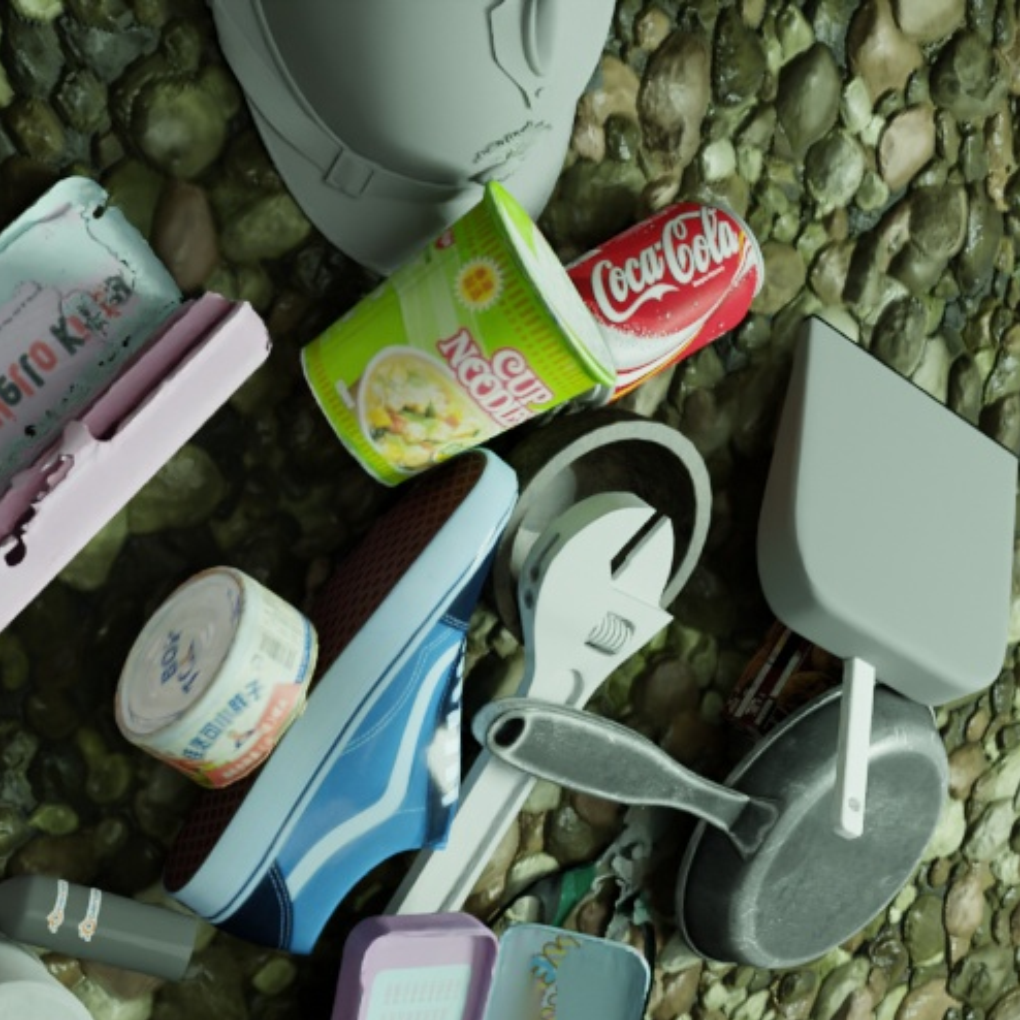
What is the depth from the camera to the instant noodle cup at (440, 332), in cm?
80.1
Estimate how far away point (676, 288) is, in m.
0.849
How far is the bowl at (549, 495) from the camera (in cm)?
89.2
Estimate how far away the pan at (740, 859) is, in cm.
96.4
